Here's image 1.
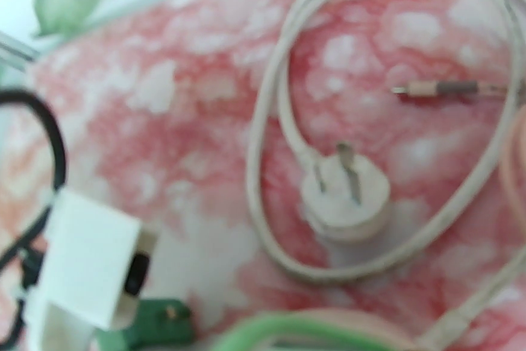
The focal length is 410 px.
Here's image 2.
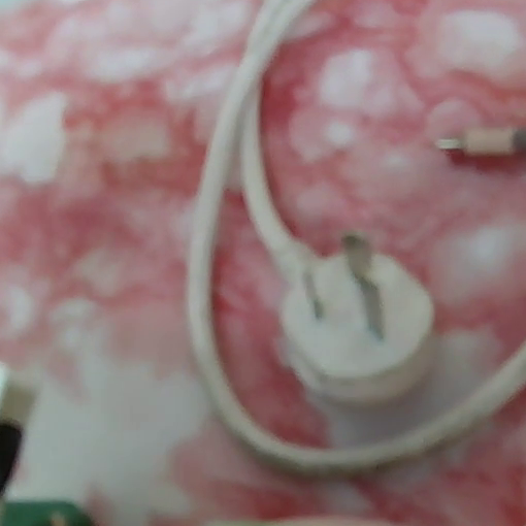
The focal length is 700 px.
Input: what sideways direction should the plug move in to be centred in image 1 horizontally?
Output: left
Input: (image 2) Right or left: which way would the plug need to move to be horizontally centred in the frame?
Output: left
